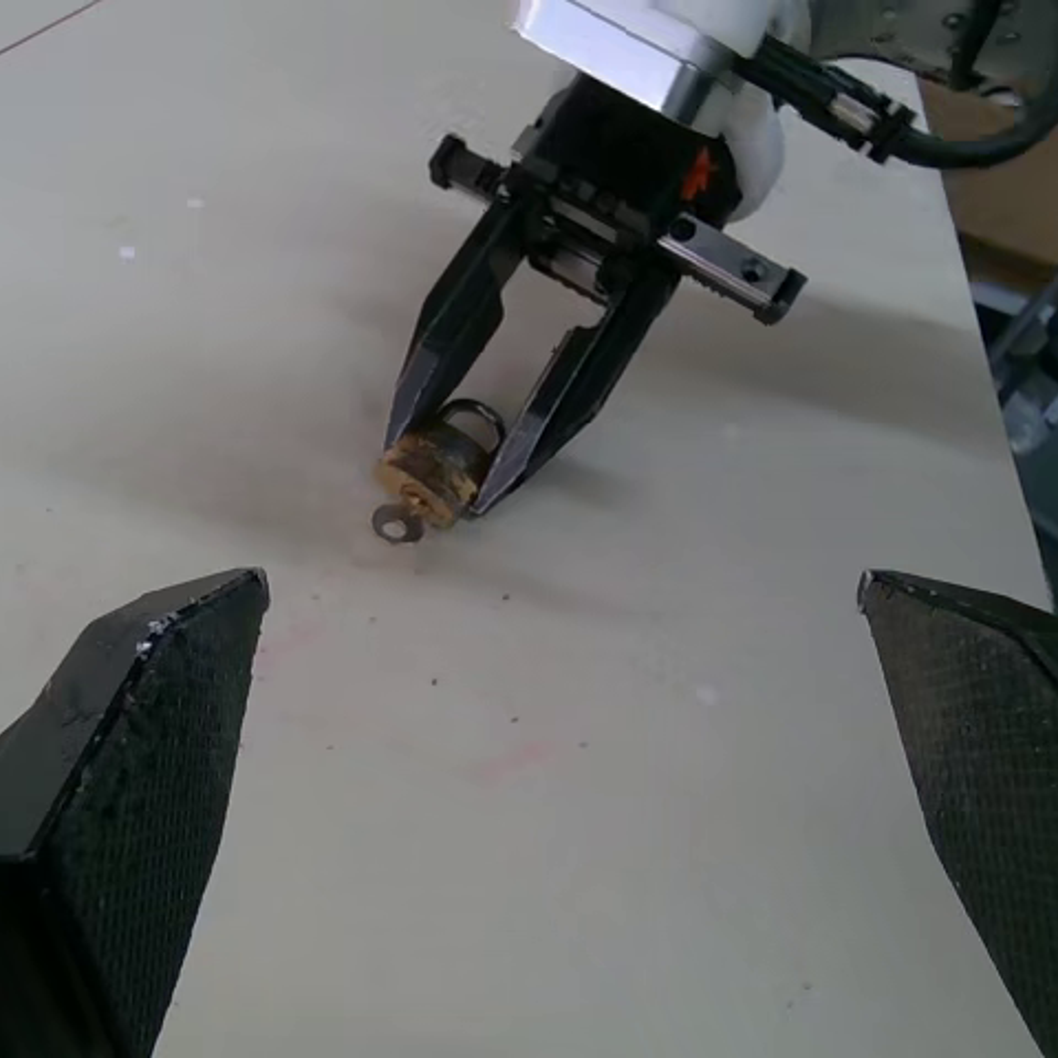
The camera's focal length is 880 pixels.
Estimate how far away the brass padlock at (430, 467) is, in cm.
22.2
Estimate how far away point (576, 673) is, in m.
0.190
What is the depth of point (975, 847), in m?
0.079
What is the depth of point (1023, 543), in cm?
25.0
